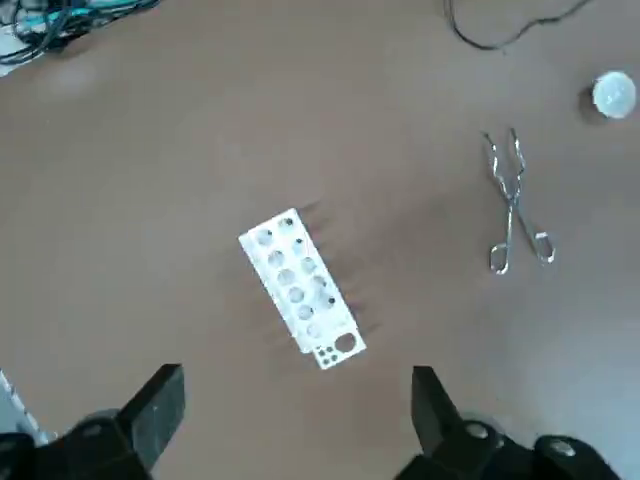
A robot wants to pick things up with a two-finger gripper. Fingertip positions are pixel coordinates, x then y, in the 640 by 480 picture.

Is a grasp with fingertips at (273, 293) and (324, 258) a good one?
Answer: Yes

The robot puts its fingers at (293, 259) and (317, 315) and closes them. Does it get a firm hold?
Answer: No

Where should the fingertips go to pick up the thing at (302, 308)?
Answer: [[277, 301], [333, 274]]

